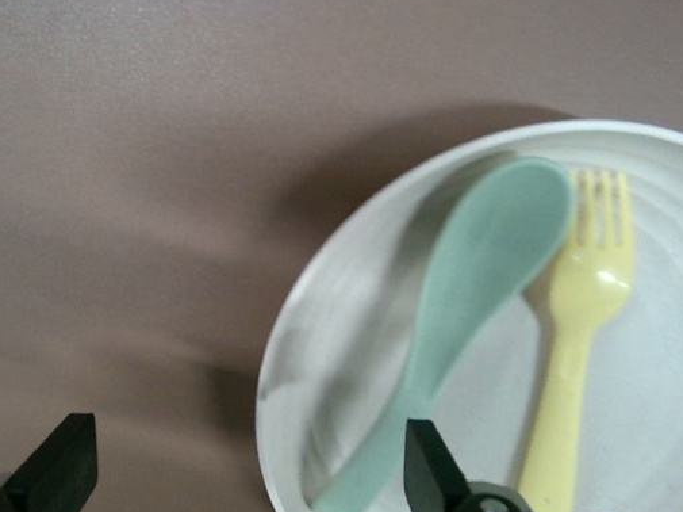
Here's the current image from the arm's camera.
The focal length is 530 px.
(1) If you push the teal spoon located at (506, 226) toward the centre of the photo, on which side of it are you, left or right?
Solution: right
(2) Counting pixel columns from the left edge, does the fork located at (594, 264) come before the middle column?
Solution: no
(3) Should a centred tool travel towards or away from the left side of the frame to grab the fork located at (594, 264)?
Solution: away from
